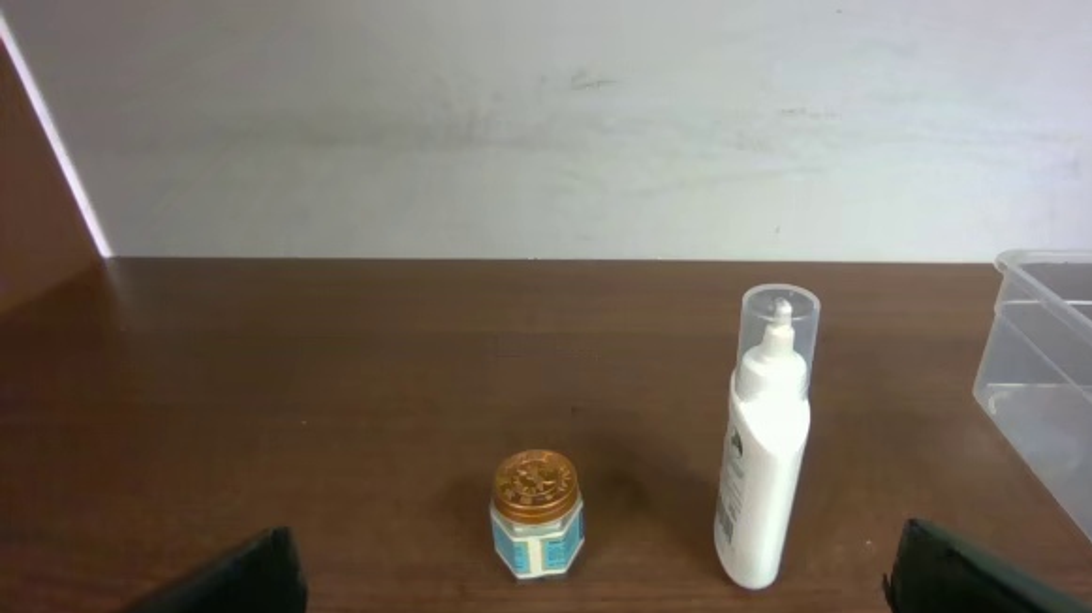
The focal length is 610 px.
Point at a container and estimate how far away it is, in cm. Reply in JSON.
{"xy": [1087, 388], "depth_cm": 31.1}
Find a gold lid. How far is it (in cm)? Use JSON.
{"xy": [536, 491], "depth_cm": 27.3}
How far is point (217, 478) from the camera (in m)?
0.36
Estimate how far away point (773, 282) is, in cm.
58.4
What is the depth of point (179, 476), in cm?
35.8
